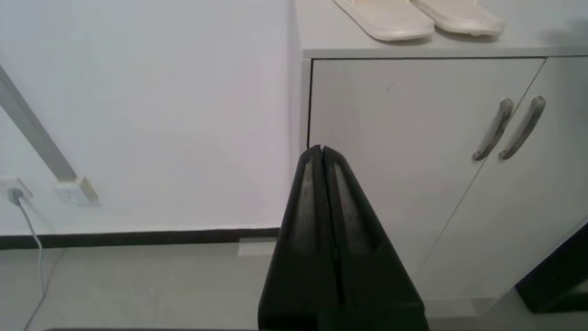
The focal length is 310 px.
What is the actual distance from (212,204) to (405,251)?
423 millimetres

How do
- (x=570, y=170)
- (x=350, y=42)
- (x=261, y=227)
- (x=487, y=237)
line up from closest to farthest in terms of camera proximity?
(x=350, y=42) → (x=570, y=170) → (x=487, y=237) → (x=261, y=227)

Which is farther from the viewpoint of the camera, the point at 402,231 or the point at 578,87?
the point at 402,231

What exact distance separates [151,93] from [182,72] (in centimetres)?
6.7

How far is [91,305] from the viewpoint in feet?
2.246

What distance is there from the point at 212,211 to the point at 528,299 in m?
0.753

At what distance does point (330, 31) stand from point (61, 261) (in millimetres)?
839

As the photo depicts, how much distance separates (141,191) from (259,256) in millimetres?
313

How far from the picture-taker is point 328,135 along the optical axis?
295 mm

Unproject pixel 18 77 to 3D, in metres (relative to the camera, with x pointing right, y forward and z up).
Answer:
(-0.426, 0.482, 0.136)

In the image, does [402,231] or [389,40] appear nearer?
[389,40]

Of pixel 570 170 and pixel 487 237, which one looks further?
pixel 487 237

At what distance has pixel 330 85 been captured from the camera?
259 millimetres

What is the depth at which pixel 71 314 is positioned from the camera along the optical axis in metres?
0.673

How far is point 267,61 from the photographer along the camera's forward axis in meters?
0.479

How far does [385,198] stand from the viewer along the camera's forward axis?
37.1 cm

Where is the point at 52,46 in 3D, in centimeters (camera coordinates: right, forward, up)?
(-35.2, 45.4, 17.4)

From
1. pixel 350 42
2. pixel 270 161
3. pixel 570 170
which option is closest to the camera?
pixel 350 42

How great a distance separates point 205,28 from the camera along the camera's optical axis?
1.478 ft

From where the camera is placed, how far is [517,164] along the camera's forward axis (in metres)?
0.348

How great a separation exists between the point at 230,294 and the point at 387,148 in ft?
1.832

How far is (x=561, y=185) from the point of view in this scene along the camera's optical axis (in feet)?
1.245

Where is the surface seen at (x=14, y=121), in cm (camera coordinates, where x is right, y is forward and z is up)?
(-46.1, 51.3, 7.2)
